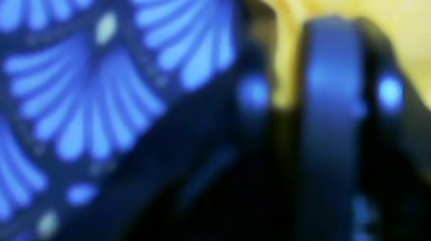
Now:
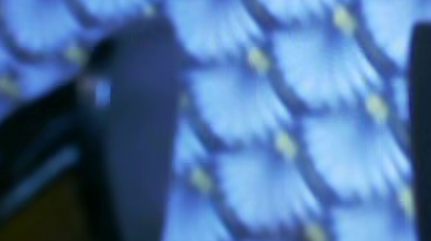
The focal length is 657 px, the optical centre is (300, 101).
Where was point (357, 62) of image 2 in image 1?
out of view
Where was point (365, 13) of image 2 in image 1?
out of view
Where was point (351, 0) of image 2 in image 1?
out of view
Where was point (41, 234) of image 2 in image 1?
on the gripper
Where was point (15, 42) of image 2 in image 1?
out of view
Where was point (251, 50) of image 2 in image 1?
out of view
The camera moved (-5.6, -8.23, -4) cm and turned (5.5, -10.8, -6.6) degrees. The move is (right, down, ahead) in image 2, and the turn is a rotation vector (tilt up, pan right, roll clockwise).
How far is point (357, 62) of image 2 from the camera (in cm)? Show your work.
In image 1: out of view, so can't triangulate
Estimated depth ≈ 19.0 cm
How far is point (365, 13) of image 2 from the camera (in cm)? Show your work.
In image 1: out of view, so can't triangulate
Estimated depth ≈ 19.1 cm
